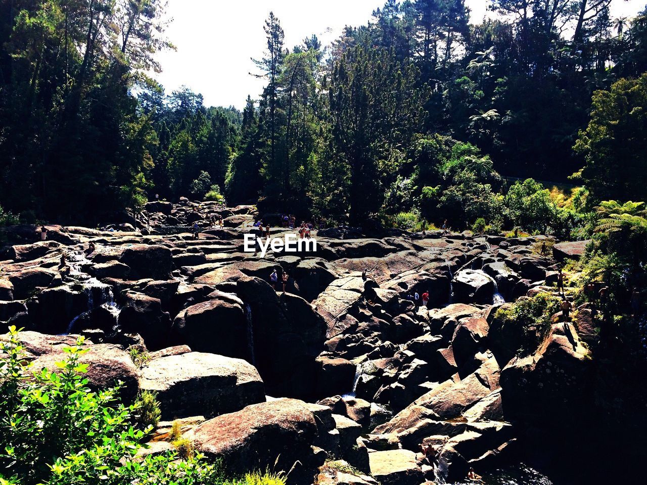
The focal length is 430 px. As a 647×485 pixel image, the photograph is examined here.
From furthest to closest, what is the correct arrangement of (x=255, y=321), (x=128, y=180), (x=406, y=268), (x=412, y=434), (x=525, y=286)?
(x=128, y=180) > (x=406, y=268) > (x=525, y=286) > (x=255, y=321) > (x=412, y=434)

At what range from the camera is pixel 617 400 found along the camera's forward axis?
49.4ft

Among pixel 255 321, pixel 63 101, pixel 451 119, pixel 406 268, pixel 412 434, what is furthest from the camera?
pixel 451 119

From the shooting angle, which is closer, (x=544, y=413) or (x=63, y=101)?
(x=544, y=413)

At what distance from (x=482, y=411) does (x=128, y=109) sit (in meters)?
46.7

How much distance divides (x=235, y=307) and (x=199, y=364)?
5544 millimetres

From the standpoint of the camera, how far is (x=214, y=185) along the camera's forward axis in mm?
77250

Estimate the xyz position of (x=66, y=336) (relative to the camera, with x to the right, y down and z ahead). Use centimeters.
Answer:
(-777, 285, 1306)

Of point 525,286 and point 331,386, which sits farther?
point 525,286

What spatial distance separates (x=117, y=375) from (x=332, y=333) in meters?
15.2

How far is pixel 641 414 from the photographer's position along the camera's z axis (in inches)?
580

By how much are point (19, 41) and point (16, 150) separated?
1223cm

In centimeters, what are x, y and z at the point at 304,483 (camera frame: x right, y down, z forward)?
(-41, 525, 943)

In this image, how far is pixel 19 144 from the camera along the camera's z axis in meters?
35.9

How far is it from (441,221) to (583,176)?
50.8 ft

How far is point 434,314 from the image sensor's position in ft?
86.0

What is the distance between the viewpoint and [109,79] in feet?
147

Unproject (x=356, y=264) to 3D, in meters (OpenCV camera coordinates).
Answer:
(2.38, 1.58, 31.12)

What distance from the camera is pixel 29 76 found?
39.3 m

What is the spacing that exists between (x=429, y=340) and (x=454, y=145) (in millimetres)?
43754

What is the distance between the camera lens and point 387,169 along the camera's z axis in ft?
150

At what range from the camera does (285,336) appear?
1925 cm

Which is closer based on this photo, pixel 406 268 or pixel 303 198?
pixel 406 268
